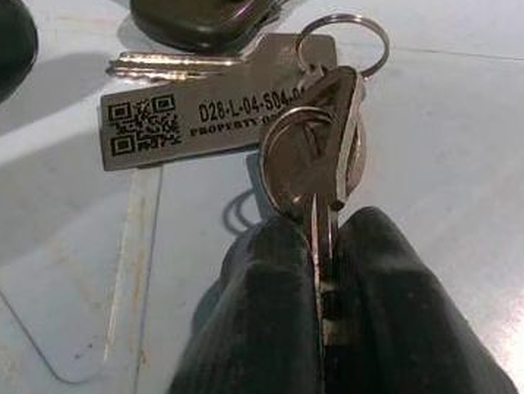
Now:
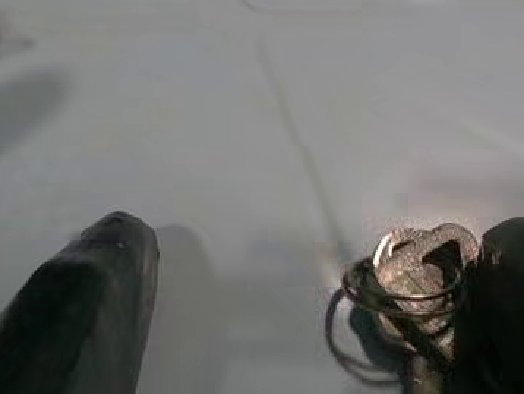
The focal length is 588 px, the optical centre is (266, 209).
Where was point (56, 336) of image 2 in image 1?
on the gripper
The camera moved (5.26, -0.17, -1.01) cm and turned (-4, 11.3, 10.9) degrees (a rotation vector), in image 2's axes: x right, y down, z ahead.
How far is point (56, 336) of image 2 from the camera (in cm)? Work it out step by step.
In image 1: it moves with the camera, so can't triangulate
Depth by eye: about 6.3 cm
